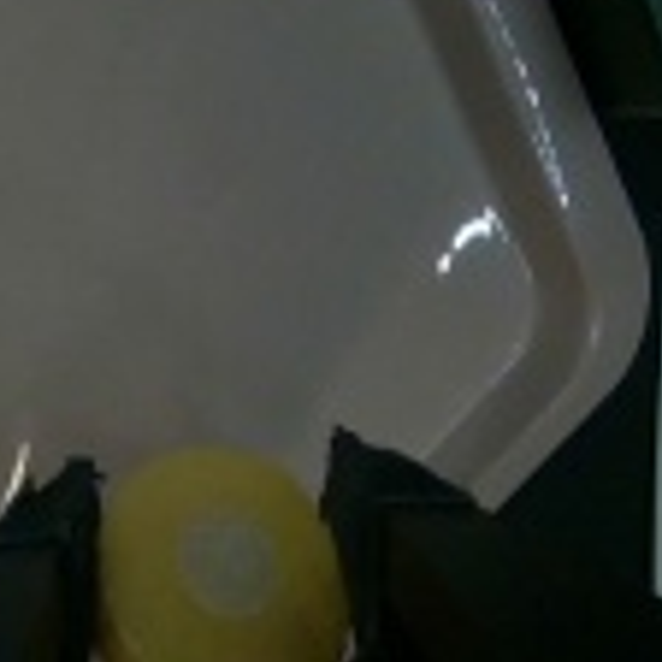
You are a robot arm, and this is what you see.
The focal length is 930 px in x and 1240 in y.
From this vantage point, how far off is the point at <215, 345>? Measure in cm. 18.3 centimetres
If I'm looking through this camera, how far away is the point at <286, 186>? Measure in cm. 18.2 centimetres
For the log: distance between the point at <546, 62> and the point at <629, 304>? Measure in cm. 3.8 centimetres
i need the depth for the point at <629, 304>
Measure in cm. 18.8 centimetres
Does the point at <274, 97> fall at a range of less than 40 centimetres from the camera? yes
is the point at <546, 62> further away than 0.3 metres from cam no
